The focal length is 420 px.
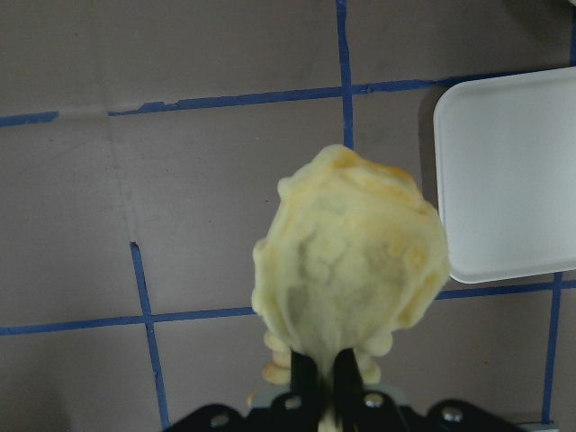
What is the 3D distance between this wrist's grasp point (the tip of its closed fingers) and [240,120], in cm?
32.6

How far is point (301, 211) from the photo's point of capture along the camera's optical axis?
0.152 m

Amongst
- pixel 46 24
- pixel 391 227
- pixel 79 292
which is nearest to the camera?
pixel 391 227

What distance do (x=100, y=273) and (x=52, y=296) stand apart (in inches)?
2.58

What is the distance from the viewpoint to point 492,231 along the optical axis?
46.9 cm

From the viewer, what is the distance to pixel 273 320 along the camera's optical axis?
0.143 m

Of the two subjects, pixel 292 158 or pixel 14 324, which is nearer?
pixel 292 158

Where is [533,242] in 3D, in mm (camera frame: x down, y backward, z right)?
(33, -472, 273)

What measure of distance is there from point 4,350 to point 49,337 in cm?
5.9

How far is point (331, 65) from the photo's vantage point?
0.426 meters

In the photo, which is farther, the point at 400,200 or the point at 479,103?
the point at 479,103

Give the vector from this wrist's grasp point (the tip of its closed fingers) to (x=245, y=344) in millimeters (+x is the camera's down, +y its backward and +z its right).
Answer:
(98, -342, -69)

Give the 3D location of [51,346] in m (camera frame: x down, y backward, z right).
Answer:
(0.160, -0.498, -0.291)

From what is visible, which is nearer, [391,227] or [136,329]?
[391,227]

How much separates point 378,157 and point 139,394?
408mm

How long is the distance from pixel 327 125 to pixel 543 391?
0.435 meters

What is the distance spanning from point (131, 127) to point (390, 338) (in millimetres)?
379

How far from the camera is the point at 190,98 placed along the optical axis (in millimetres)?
431

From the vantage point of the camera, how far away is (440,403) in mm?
110

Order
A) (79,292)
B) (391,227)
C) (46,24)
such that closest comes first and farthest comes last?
(391,227)
(46,24)
(79,292)

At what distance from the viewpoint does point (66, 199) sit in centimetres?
45.4

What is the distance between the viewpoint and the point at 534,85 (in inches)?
16.94

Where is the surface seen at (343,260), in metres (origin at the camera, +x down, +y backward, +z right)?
(0.016, -0.144, 0.017)

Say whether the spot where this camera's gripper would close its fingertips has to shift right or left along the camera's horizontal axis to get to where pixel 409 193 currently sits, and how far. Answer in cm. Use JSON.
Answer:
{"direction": "right", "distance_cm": 3.3}

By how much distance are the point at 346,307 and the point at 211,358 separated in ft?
1.344

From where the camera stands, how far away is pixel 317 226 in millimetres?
149

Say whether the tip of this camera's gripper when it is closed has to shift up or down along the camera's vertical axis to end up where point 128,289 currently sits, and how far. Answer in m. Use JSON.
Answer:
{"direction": "down", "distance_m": 0.028}
